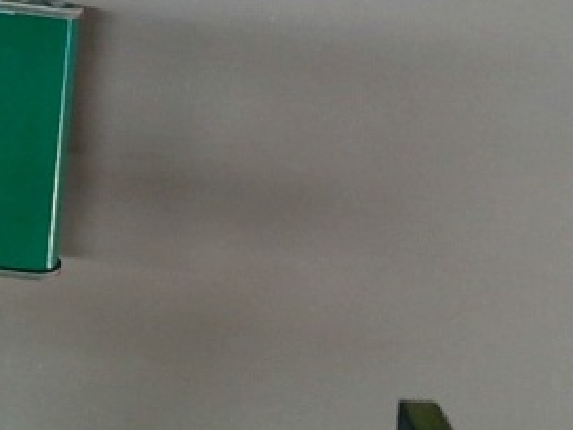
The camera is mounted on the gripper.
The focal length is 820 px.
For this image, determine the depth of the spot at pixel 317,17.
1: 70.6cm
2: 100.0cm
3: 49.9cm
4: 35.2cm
3: 49.9cm
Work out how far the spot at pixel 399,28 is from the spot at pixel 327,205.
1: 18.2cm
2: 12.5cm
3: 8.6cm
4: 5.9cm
2: 12.5cm
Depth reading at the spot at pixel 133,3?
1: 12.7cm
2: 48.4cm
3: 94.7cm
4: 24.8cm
2: 48.4cm
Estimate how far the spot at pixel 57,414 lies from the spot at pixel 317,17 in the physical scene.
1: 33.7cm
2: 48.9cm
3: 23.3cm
1: 33.7cm
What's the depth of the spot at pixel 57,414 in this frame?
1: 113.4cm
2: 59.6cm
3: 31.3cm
2: 59.6cm
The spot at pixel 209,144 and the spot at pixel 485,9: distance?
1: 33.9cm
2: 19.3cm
2: 19.3cm
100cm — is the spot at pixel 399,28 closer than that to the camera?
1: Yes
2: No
1: Yes
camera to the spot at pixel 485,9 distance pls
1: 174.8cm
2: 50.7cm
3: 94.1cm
2: 50.7cm
